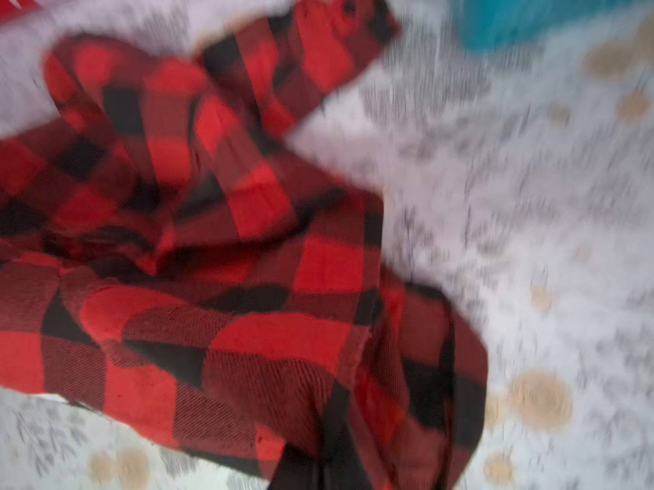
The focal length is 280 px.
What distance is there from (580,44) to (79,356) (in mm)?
393

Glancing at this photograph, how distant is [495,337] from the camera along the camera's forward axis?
20.9 cm

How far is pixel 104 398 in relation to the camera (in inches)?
5.64

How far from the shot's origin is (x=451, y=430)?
0.605 ft

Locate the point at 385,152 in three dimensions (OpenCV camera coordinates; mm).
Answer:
(50, -75, 239)

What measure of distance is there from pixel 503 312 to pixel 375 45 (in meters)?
0.237

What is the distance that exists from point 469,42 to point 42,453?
0.558 m

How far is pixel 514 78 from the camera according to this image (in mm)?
221

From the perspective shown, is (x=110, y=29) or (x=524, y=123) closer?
(x=524, y=123)

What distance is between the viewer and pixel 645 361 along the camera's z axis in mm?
188

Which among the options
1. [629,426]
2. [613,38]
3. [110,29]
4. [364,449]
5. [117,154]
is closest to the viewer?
[364,449]

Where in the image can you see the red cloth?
(209, 297)

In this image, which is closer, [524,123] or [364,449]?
[364,449]

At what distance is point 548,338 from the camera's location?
0.201 m

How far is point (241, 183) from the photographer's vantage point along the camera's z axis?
0.686 feet

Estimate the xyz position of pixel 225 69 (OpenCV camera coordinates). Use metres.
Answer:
(-0.101, -0.164, 0.268)

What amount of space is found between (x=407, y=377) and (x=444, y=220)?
0.379 feet

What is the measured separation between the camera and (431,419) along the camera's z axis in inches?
7.37
